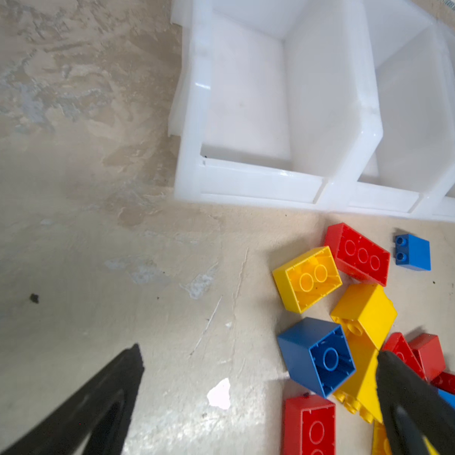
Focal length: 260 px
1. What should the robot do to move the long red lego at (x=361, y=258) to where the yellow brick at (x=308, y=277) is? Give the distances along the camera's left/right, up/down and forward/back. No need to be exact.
Left 55 mm / down 9 mm / back 33 mm
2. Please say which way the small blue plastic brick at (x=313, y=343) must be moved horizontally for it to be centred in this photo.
Left
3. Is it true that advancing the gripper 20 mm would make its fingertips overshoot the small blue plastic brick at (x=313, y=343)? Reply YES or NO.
NO
